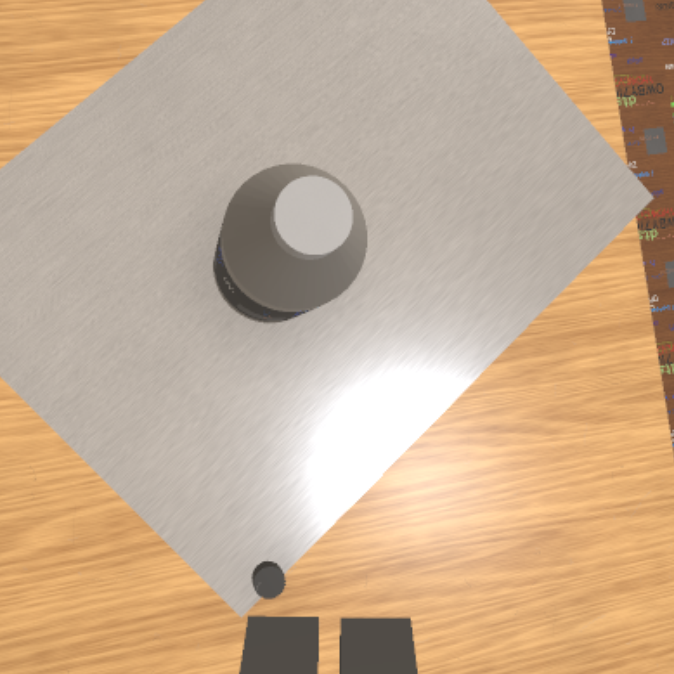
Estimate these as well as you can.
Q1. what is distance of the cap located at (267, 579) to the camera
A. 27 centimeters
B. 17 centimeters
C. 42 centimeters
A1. C

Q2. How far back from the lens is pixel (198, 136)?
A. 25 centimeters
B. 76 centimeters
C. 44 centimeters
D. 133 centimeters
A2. C

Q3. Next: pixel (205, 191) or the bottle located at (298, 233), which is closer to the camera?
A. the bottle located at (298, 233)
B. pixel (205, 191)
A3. A

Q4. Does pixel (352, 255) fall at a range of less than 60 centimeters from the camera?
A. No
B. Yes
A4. B

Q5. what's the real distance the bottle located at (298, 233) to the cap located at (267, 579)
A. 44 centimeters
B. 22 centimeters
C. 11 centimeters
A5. B

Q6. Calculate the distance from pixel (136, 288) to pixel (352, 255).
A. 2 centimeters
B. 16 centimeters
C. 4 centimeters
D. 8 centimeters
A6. B

